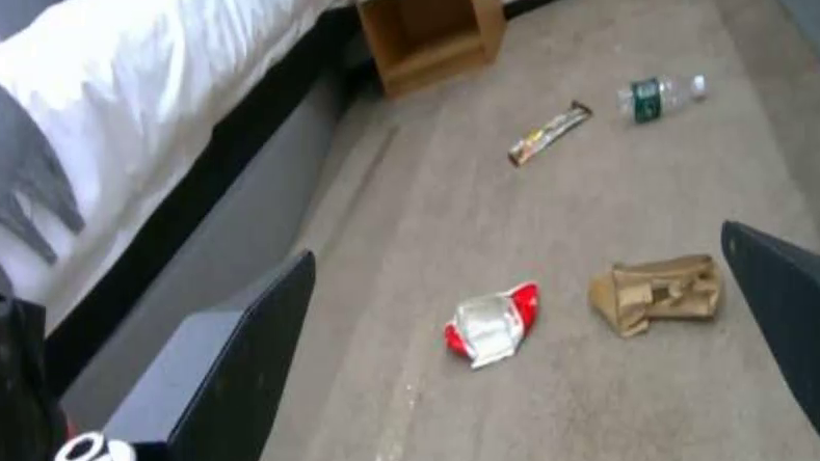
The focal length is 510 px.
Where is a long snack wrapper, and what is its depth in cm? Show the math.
Location: (549, 132)
Endpoints: (510, 161), (586, 106)
Size in pixels = √((586 - 510)² + (161 - 106)²) = 94 px
Real size ≈ 21.2 cm
Distance from the camera = focal length × real size / size in pixels = 510 × 21.2 / 94 = 115.0 cm
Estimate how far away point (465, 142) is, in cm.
133.8
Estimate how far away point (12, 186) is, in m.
0.72
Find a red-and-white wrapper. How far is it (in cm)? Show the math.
Location: (492, 323)
Endpoints: (446, 342), (537, 314)
Size in pixels = √((537 - 446)² + (342 - 314)²) = 95 px
Real size ≈ 14.8 cm
Distance from the camera = focal length × real size / size in pixels = 510 × 14.8 / 95 = 79.5 cm
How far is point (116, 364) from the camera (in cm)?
88.3
